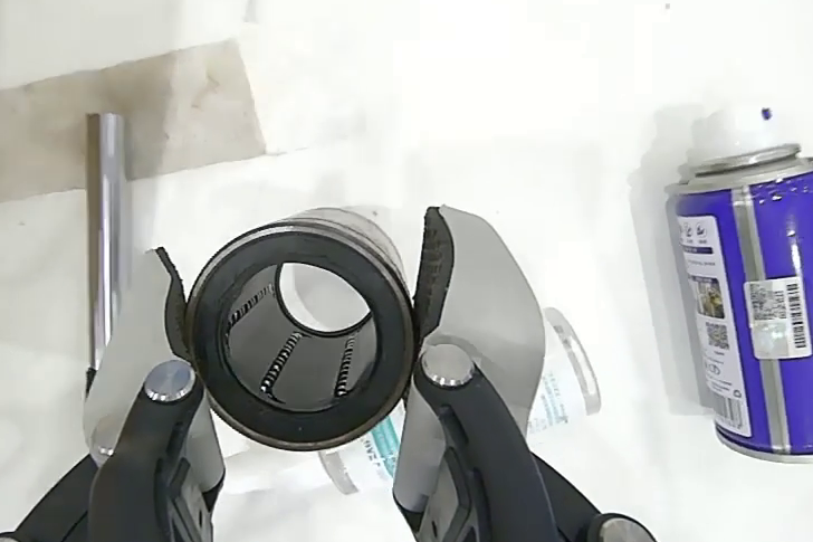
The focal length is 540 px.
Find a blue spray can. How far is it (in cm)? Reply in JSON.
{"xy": [754, 207], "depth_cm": 15.8}
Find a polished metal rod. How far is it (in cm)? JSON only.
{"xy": [108, 191], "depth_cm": 21.2}
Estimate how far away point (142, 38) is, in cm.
21.4
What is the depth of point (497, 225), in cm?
20.7
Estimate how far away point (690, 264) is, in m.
0.183
